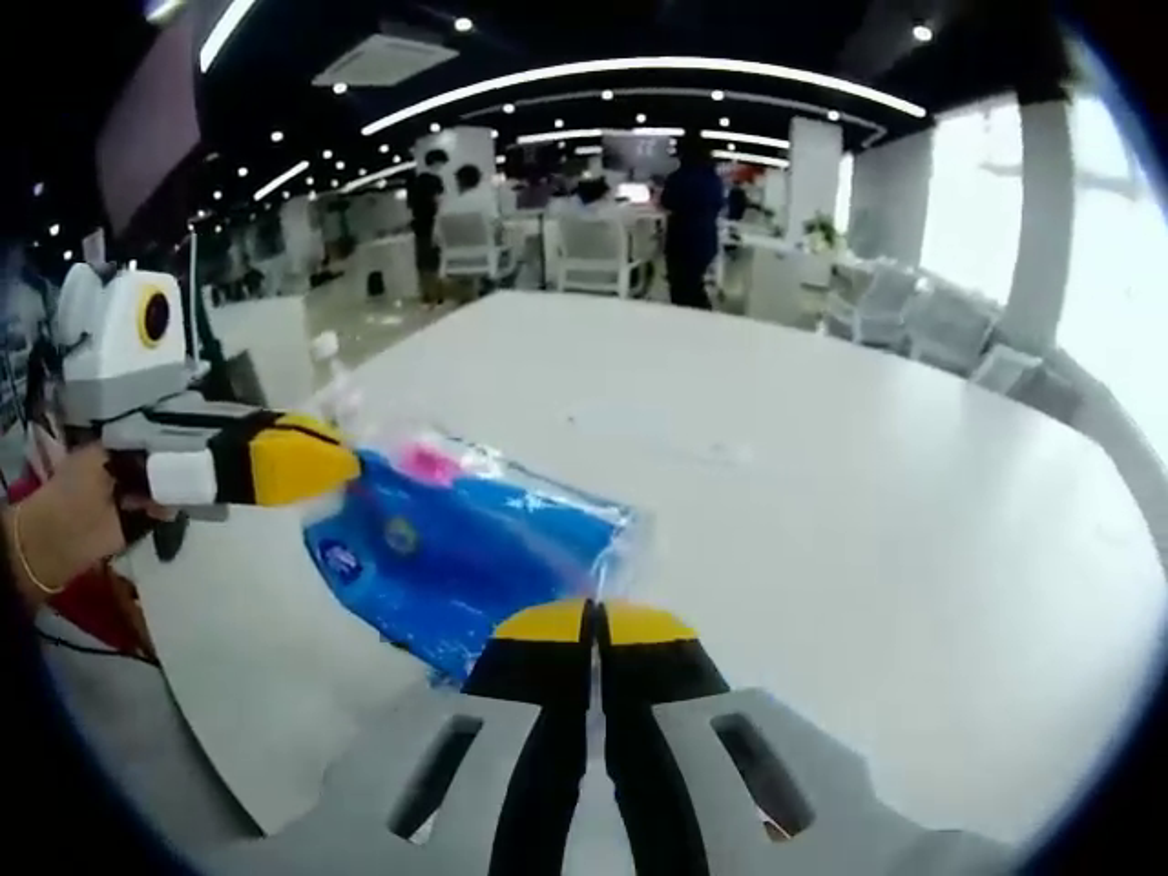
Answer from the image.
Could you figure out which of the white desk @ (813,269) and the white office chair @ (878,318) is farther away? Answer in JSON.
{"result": "white desk"}
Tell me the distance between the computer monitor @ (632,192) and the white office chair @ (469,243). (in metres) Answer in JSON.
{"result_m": 1.382}
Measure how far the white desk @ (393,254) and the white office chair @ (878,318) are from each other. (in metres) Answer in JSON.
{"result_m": 4.516}
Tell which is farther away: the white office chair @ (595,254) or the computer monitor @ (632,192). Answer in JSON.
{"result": "computer monitor"}
